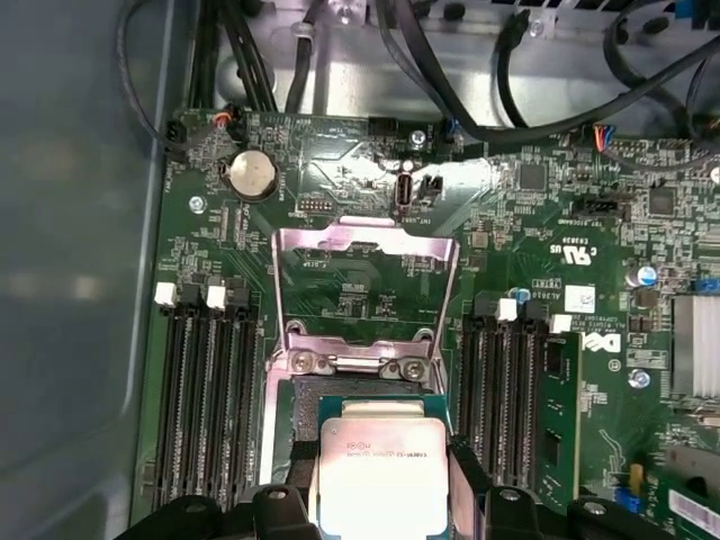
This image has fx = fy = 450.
Distance of point column 288, row 89 relative to point column 171, row 432 (inches)? Tell me briefly.
About 6.5 in, straight-line.
i need the depth for point column 171, row 432
In inches, please. Tell me briefly.
Roughly 7.3 in from the viewpoint.
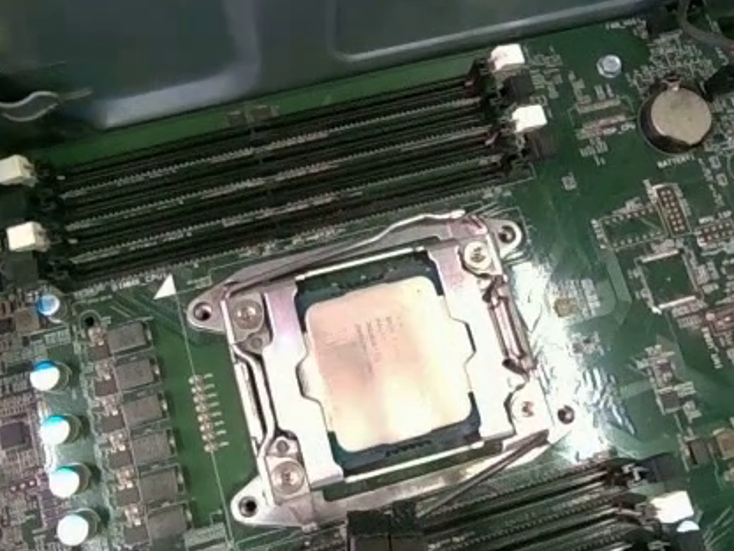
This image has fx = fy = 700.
Distance of the cpu cover seen at column 293, row 446 relative to point column 226, row 85 (inches)? Tell me briefly.
About 4.3 in, straight-line.
i need the depth for point column 264, row 516
In inches, please. Tell me briefly.
Roughly 7.5 in from the viewpoint.
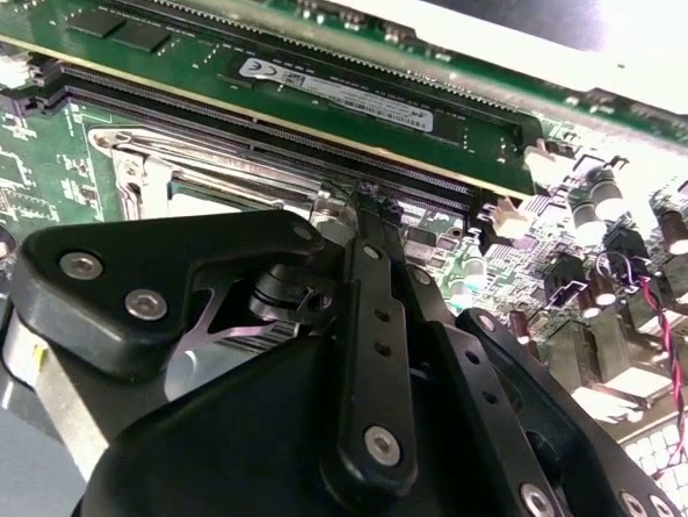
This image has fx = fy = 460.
Distance of the memory module seen at column 333, row 90 relative to the cover seen at column 147, row 179 (inches)? Tell me briefly.
About 3.2 in, straight-line.
i need the depth for the memory module seen at column 333, row 90
In inches, please. Tell me briefly.
Roughly 4.4 in from the viewpoint.
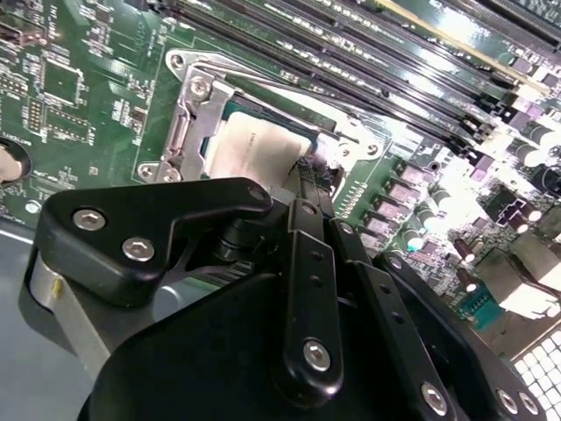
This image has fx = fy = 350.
Distance of the cpu cover seen at column 186, row 124 relative to point column 529, row 92 (inches)? Tell me briefly.
About 5.4 in, straight-line.
i need the depth for the cpu cover seen at column 186, row 124
In inches, please. Tell me briefly.
Roughly 6.0 in from the viewpoint.
